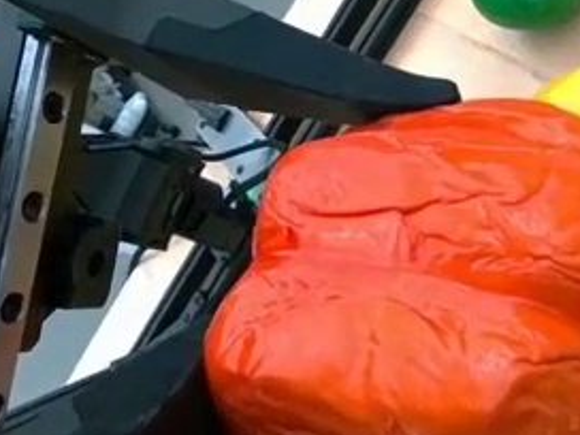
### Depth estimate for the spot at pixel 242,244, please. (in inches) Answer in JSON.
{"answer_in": 24.7}

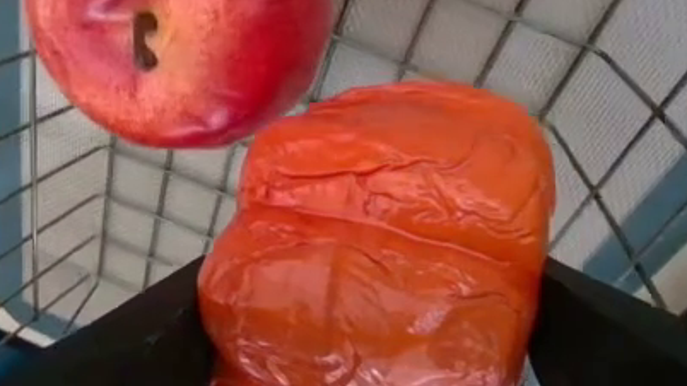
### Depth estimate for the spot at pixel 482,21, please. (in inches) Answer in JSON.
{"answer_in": 7.0}

